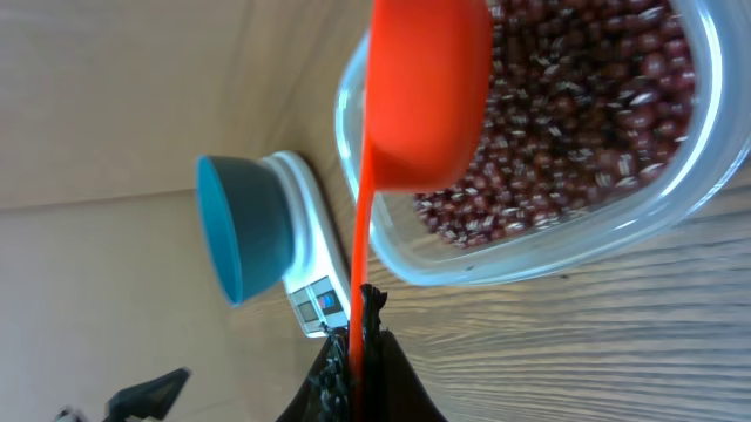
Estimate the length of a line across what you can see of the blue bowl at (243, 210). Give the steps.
Physical size ≈ 13.9 cm
Opposite edges: (229, 157), (265, 290)
Size in pixels = √((265 − 229)² + (290 − 157)²) = 138 px
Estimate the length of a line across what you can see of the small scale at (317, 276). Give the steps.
Physical size ≈ 19.8 cm
Opposite edges: (284, 152), (327, 325)
Size in pixels = √((327 − 284)² + (325 − 152)²) = 178 px
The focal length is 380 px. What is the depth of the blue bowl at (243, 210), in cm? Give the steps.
Distance from the camera = focal length × physical size ÷ size in pixels = 380 × 13.9 ÷ 138 = 38.3 cm
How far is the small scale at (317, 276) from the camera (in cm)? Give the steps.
Distance from the camera = focal length × physical size ÷ size in pixels = 380 × 19.8 ÷ 178 = 42.3 cm
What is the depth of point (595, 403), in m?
0.19
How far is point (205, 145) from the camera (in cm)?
85.6
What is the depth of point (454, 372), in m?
0.28
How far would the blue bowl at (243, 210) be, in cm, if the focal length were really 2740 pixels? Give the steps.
Distance from the camera = focal length × physical size ÷ size in pixels = 2740 × 13.9 ÷ 138 = 276.0 cm
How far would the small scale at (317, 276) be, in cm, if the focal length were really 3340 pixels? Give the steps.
Distance from the camera = focal length × physical size ÷ size in pixels = 3340 × 19.8 ÷ 178 = 371.5 cm
